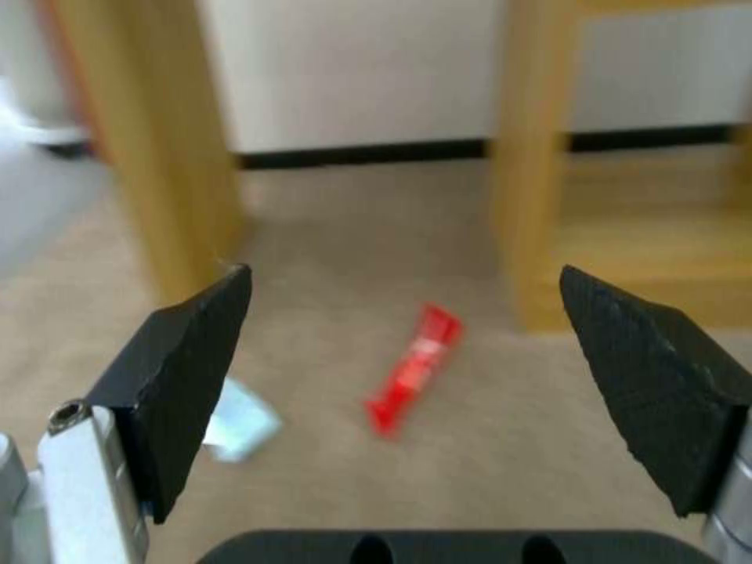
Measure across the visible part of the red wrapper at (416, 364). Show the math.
Physical size ≈ 22.5 cm
Edge pixels: (376, 431), (448, 312)
Size in the image = √((448 − 376)² + (431 − 312)²) = 139 px
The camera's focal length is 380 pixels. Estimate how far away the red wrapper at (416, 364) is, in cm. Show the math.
Distance from the camera = focal length × physical size / size in the image = 380 × 22.5 / 139 = 61.5 cm
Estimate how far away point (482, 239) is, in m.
0.91
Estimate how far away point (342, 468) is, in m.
0.55
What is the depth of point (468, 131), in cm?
119.4
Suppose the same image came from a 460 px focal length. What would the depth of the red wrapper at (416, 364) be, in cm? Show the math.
Distance from the camera = focal length × physical size / size in the image = 460 × 22.5 / 139 = 74.5 cm
